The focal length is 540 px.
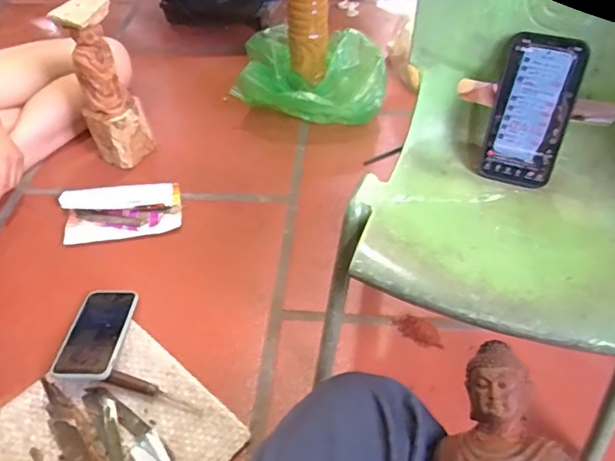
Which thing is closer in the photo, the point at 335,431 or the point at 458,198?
the point at 335,431

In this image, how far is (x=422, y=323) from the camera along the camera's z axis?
76.1 cm

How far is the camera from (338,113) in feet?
3.348

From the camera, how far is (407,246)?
21.34 inches

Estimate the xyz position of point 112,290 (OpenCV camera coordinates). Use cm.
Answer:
(-29.5, 9.1, 82.2)

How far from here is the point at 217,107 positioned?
44.64 inches

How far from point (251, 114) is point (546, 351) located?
700mm

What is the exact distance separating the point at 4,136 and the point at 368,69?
663mm

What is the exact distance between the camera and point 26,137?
1007 mm

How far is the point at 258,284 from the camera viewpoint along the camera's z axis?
2.788 ft

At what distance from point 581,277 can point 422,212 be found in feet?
0.536

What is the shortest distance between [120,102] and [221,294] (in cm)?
38.7

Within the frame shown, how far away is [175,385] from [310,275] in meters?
0.254

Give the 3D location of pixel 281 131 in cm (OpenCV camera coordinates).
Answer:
(-5.1, -19.5, 106.9)

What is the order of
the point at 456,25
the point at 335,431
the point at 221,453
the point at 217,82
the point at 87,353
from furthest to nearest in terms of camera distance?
the point at 217,82, the point at 87,353, the point at 221,453, the point at 456,25, the point at 335,431

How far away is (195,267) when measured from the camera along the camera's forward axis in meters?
0.875

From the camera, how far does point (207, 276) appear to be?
2.842 ft

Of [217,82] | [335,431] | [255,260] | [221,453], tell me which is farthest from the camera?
[217,82]

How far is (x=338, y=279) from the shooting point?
0.630 meters

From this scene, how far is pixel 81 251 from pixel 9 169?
0.612 ft

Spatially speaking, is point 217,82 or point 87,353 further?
point 217,82

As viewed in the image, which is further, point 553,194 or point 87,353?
point 87,353

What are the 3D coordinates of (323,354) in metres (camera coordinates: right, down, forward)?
(0.020, 0.157, 0.689)
